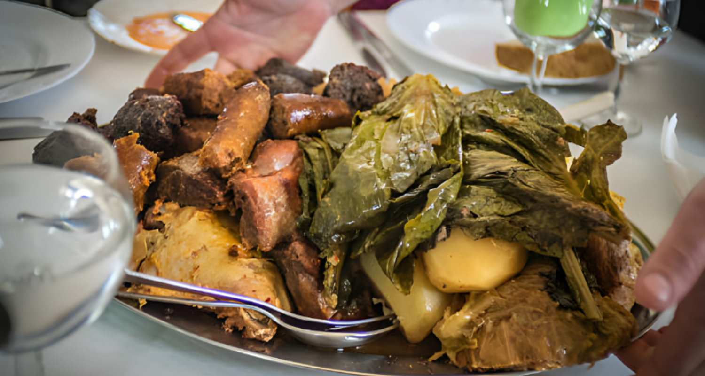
Say which is physically larger, the pile of cooked food or the stewed collard greens at pixel [473, 196]. Tell me briefly. The pile of cooked food.
How far away from the viewer does the pile of cooked food sit? Give it in millimetres. Tell me briefly. Maybe 378 millimetres.
